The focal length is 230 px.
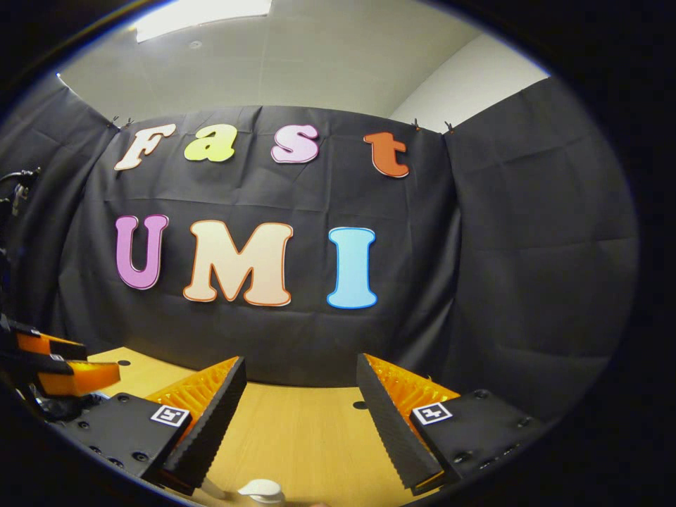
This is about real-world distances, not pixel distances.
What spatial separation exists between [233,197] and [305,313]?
54.4cm

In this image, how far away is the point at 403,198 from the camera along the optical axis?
89.0cm

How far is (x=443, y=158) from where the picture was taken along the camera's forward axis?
97.7 centimetres

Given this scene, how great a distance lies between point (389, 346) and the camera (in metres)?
0.786

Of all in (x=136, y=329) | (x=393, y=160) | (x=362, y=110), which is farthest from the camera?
(x=362, y=110)

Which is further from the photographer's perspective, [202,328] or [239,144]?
[239,144]

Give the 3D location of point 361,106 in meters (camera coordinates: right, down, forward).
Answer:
(0.350, -1.891, 2.054)

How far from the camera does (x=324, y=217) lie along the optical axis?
811mm

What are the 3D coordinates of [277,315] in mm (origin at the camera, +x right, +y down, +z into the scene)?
(-200, 236, 710)

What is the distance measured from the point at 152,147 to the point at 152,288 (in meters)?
0.759

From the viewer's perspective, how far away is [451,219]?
91.9 centimetres

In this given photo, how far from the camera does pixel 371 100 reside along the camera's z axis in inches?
76.09

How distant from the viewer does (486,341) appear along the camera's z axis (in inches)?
25.88

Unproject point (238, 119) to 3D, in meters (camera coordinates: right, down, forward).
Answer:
(-0.441, -0.739, 0.818)

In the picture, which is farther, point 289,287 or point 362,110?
point 362,110

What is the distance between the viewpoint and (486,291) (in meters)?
0.724

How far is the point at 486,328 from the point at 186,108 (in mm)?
3358

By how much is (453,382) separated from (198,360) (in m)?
1.033

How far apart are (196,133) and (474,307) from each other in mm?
1479

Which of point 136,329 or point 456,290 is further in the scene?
point 456,290

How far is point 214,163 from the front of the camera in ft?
2.455

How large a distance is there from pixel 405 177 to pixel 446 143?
1.485 ft

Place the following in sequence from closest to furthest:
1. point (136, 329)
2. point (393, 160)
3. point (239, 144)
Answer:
1. point (136, 329)
2. point (239, 144)
3. point (393, 160)
